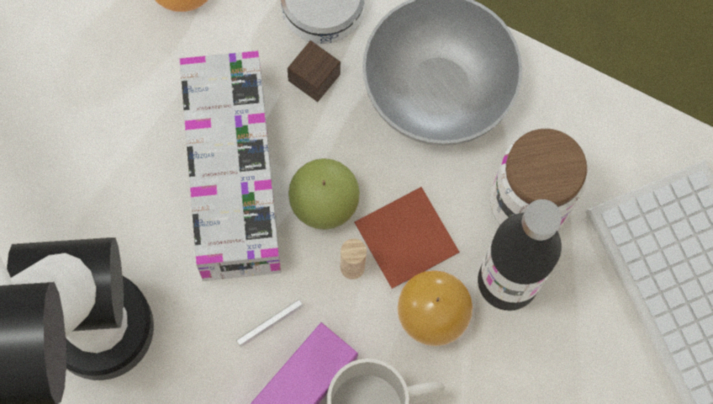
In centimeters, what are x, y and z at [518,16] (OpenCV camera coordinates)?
(25.8, -29.6, 225.4)

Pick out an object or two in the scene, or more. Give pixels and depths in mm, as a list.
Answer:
- tile (406, 237): 1375 mm
- bottle (521, 257): 1204 mm

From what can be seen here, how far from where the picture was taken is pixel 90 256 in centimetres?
114.1

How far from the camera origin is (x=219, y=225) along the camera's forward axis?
1.31 meters

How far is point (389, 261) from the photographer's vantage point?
1.37m

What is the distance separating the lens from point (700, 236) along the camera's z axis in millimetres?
1367

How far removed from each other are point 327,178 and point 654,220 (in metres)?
0.32

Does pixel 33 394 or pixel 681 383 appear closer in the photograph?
pixel 33 394

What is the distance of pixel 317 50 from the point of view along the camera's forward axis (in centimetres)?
139.1

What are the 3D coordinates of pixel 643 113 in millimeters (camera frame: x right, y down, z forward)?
(289, -89, 1419)

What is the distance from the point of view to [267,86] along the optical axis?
1.42m

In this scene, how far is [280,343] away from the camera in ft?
4.42

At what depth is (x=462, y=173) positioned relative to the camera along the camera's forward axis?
55.03 inches

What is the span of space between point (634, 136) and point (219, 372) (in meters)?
0.47

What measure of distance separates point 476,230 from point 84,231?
382 mm

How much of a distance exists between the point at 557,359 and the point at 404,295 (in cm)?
16.4

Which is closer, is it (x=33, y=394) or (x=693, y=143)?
(x=33, y=394)

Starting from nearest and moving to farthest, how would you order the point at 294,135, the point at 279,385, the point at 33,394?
the point at 33,394 → the point at 279,385 → the point at 294,135
